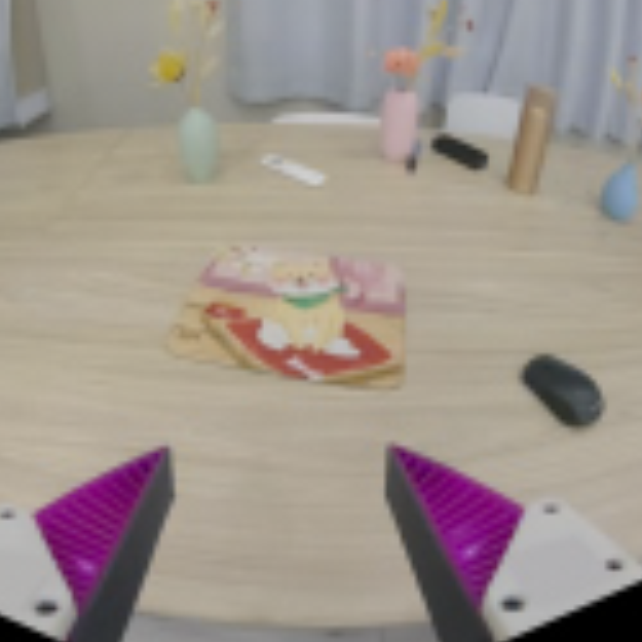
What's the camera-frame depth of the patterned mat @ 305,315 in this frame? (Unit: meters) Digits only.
0.522

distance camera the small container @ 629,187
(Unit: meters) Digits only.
0.697

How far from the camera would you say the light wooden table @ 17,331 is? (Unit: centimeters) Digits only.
46.6

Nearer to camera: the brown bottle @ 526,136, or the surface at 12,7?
brown bottle @ 526,136

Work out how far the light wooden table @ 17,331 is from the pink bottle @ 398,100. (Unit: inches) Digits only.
28.9

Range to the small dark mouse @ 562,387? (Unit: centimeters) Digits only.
42.6

